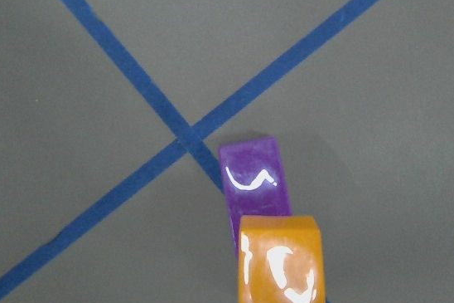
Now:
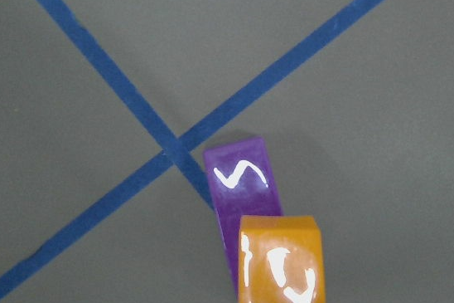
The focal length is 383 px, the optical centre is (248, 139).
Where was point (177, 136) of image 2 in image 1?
[191, 125]
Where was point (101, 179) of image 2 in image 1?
[118, 167]
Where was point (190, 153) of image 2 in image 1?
[204, 141]
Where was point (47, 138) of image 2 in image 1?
[66, 127]
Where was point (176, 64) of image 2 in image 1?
[190, 55]
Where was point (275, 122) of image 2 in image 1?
[285, 111]
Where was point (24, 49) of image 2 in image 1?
[44, 41]
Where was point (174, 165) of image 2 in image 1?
[188, 153]
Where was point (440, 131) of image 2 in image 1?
[444, 119]
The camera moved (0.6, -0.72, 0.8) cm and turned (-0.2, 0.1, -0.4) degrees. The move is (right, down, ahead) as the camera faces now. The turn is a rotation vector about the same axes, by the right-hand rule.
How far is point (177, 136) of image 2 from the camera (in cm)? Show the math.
Match in image 1: (191, 125)
Lens distortion: small
With the camera's turn undone = (191, 125) rotated by (0.2, -0.1, 0.4) degrees = (190, 123)
Parallax in x = 190 - 177 = 13 px
Pixels from centre = 190 - 248 = -58 px
Depth = (focal length · move right - pixels from centre · move ahead) / parallax = (383 · 0.6 - (-58) · 0.8) / 13 = (229.8 - (-46.4)) / 13 = 276.2 / 13 = 21.2 cm
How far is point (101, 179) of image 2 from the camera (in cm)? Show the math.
Match in image 1: (118, 167)
Lens distortion: small
With the camera's turn undone = (118, 167) rotated by (0.2, -0.1, 0.4) degrees = (117, 165)
Parallax in x = 117 - 101 = 16 px
Pixels from centre = 117 - 248 = -131 px
Depth = (focal length · move right - pixels from centre · move ahead) / parallax = (383 · 0.6 - (-131) · 0.8) / 16 = (229.8 - (-104.8)) / 16 = 334.6 / 16 = 20.9 cm
